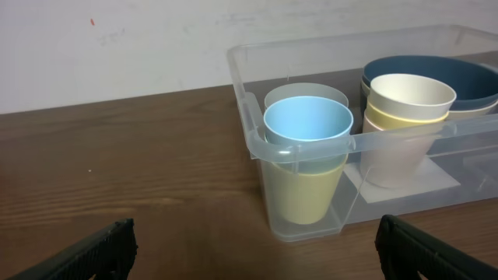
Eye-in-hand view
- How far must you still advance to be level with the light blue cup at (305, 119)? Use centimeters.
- Roughly 16.9 centimeters
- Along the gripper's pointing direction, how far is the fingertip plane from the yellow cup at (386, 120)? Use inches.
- Roughly 6.6 inches
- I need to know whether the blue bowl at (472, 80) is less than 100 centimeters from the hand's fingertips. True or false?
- True
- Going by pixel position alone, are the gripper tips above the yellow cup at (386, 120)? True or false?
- False
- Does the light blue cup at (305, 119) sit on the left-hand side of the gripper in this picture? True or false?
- False
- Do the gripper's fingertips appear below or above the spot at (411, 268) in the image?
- Above
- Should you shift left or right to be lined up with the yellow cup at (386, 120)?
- Right
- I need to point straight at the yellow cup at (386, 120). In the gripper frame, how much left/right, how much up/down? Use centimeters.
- Right 13.8 centimeters and down 2.2 centimeters
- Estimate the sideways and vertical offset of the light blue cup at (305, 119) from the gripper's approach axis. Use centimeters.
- Right 5.5 centimeters and down 2.1 centimeters
